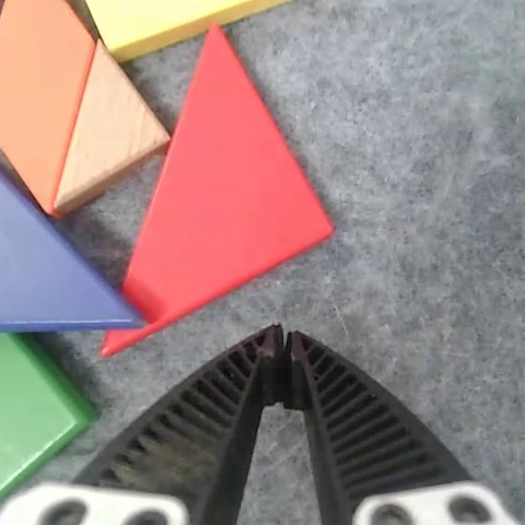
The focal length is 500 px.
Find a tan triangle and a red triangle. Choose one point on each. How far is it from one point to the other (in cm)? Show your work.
Tan triangle: at (117, 131), depth ~ 13.1 cm
Red triangle: at (236, 208), depth ~ 13.6 cm
Offset across the image ~ 3.6 cm
Depth offset = 13.6 - 13.1 = 0.5 cm
Total distance = sqrt(offset across the image**2 + depth offset**2) = sqrt(3.6**2 + 0.5**2) = 3.6 cm
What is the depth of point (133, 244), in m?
0.137
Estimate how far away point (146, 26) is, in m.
0.137
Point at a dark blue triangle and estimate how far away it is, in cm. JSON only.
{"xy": [27, 281], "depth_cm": 12.6}
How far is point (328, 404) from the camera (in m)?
0.099
